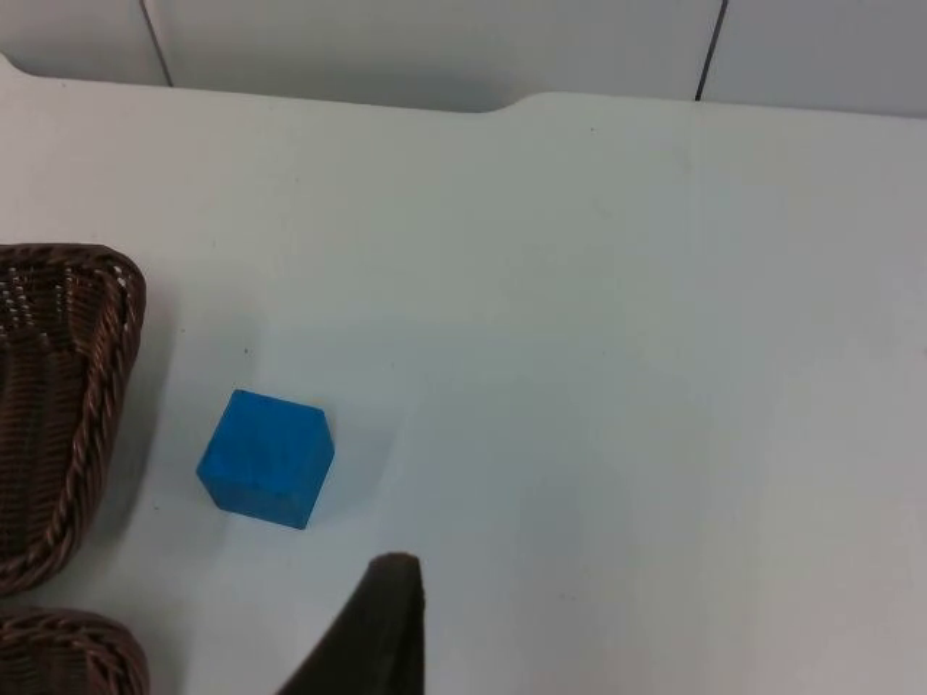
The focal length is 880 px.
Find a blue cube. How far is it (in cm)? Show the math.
Location: (264, 458)
Edge pixels: (209, 442), (327, 474)
Span in the image = sqrt((327 - 209)^2 + (474 - 442)^2) = 122 px
Physical span: about 6.6 cm
Distance = focal length * physical span / span in the image = 880 * 6.6 / 122 = 47.6 cm
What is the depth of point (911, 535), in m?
0.467
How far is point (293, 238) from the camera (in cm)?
57.2
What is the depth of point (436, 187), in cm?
59.6
